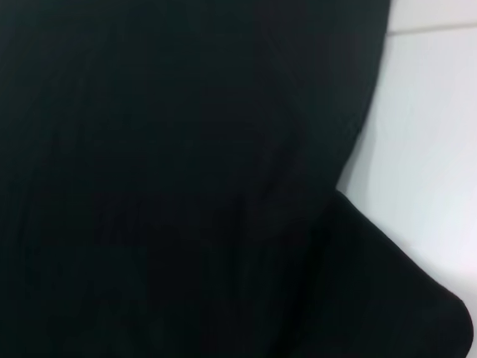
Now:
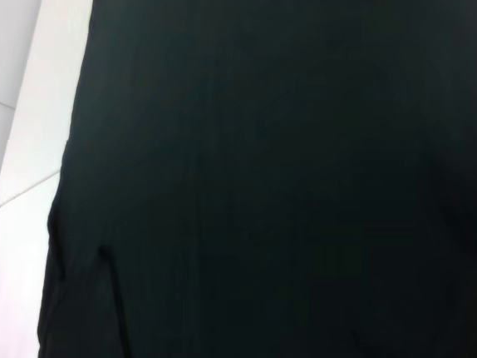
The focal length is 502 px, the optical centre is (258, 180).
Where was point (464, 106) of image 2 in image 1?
[274, 176]
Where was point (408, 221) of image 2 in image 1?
[204, 250]
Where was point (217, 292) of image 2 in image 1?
[23, 262]
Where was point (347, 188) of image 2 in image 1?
[170, 208]
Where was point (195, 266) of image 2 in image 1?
[11, 232]
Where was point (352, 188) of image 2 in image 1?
[173, 209]
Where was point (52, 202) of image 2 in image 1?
out of view
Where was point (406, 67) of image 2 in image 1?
[248, 128]
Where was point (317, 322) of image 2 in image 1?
[103, 312]
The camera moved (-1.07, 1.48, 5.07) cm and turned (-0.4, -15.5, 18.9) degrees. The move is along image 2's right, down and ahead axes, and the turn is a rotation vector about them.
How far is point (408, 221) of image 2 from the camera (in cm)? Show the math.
In image 1: (204, 250)
Lens distortion: small
Corrected for the turn = (204, 250) rotated by (0.4, 15.5, -18.9) degrees = (364, 239)
Shift in x = 364 - 408 = -44 px
Pixels from centre = 364 - 258 = 106 px
Depth = (focal length * move right - pixels from centre * move ahead) / shift = (502 * (-1.07) - 106 * 5.07) / (-44) = (-537.14 - 537.42) / (-44) = -1074.56 / (-44) = 24.4 cm
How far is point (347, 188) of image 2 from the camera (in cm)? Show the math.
In image 1: (170, 208)
Lens distortion: small
Corrected for the turn = (170, 208) rotated by (0.4, 15.5, -18.9) degrees = (318, 209)
Shift in x = 318 - 347 = -29 px
Pixels from centre = 318 - 258 = 60 px
Depth = (focal length * move right - pixels from centre * move ahead) / shift = (502 * (-1.07) - 60 * 5.07) / (-29) = (-537.14 - 304.2) / (-29) = -841.34 / (-29) = 29.0 cm
